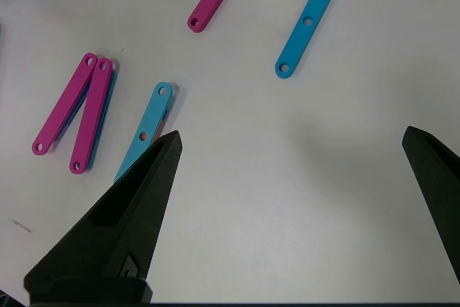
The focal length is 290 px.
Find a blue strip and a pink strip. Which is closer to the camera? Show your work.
Blue strip: at (300, 29), depth ≈ 27.5 cm
Pink strip: at (69, 99), depth ≈ 31.9 cm
Comparison: 27.5 < 31.9
Closer: blue strip
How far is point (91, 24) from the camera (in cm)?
34.0
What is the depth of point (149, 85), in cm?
31.3
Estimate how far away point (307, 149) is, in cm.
26.8
